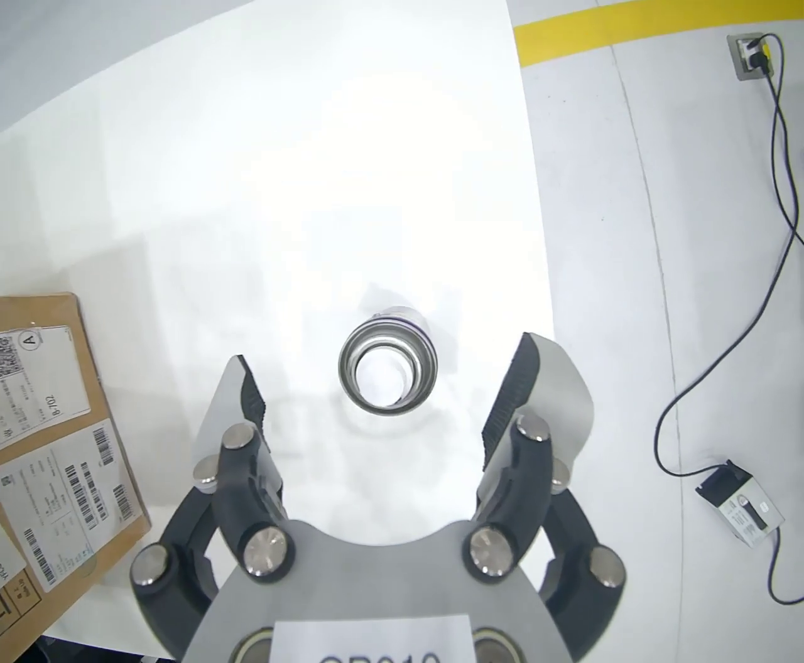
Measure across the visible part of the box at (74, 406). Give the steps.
Physical size ≈ 24.1 cm
Edge pixels: (74, 296), (74, 601)
Apparent size = 601 - 296 = 305 px
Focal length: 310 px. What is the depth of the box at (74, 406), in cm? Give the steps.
Depth = focal length × physical size / apparent size = 310 × 24.1 / 305 = 24.5 cm
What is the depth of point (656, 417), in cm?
79.3
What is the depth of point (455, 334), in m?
0.216
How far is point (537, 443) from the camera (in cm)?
7.3
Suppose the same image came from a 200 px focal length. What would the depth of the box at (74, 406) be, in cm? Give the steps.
Depth = focal length × physical size / apparent size = 200 × 24.1 / 305 = 15.8 cm
